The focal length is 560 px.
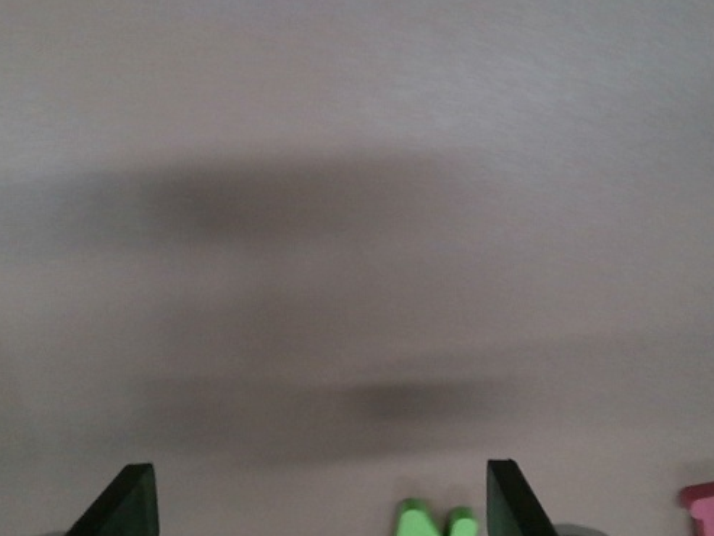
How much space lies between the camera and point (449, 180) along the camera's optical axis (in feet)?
0.646

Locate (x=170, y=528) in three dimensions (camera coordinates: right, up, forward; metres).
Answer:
(-0.077, -0.108, 0.231)

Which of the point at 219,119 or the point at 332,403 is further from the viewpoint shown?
the point at 332,403

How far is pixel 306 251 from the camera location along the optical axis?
0.204 m

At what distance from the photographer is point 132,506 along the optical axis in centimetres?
13.4

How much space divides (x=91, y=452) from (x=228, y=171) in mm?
128

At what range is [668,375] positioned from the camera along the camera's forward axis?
0.683 ft

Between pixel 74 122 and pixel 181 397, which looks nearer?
pixel 74 122

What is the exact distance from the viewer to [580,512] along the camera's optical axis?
22.1 centimetres

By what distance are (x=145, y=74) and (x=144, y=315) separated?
8.7cm

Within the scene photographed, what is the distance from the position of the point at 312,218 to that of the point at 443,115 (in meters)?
0.058

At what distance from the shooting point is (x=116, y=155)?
20.0 centimetres

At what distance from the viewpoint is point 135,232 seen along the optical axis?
0.206m

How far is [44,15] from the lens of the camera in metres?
0.191

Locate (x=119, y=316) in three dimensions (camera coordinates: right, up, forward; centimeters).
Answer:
(-9.0, -1.8, 21.3)

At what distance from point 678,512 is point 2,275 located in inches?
10.95

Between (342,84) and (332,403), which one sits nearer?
(342,84)

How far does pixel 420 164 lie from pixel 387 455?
4.45 inches

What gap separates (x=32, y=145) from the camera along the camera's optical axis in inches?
7.90

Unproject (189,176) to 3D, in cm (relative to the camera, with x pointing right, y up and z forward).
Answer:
(-6.0, 3.3, 20.0)

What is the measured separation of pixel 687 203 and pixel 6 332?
10.12 inches
